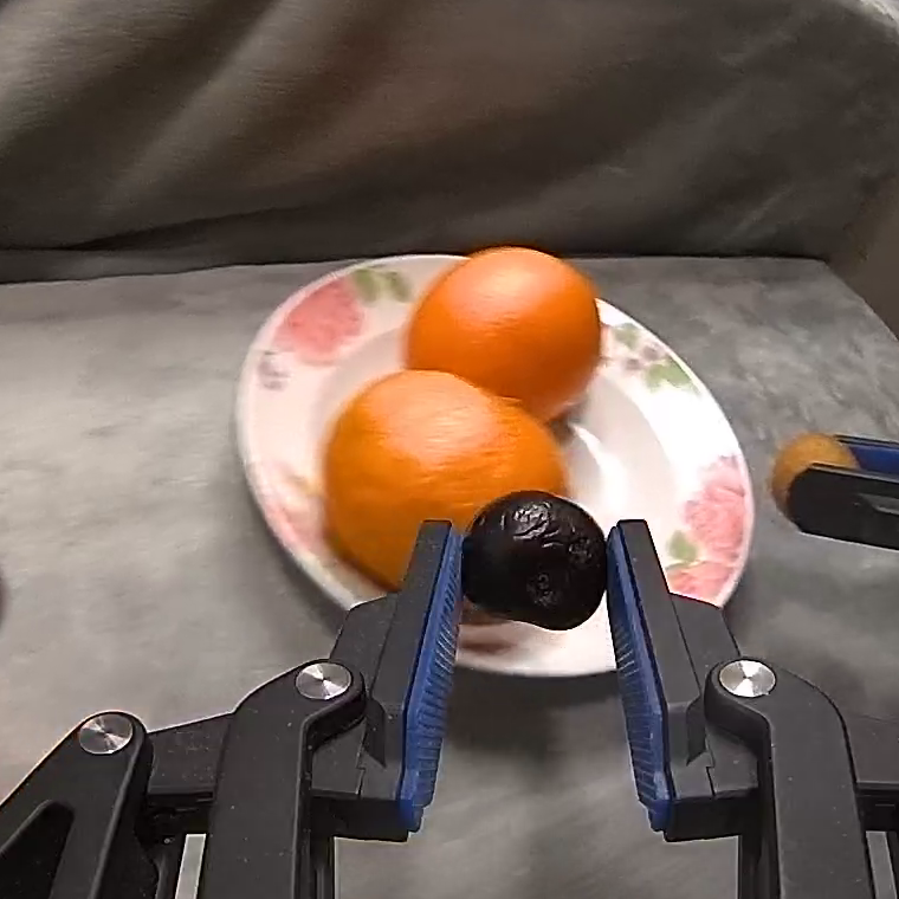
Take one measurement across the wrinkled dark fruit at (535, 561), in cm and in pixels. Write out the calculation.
True size ~ 2.3 cm
Endpoints: (522, 622), (550, 493)
Size in pixels = sqrt((550 - 522)**2 + (622 - 493)**2) = 132 px
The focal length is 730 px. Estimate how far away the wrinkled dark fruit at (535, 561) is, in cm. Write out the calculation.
Distance = focal length * true size / size in pixels = 730 * 2.3 / 132 = 12.7 cm
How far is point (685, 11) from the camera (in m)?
0.31
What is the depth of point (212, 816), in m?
0.06
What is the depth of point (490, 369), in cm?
23.0
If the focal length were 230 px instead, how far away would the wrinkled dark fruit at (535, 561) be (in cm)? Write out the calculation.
Distance = focal length * true size / size in pixels = 230 * 2.3 / 132 = 4.0 cm
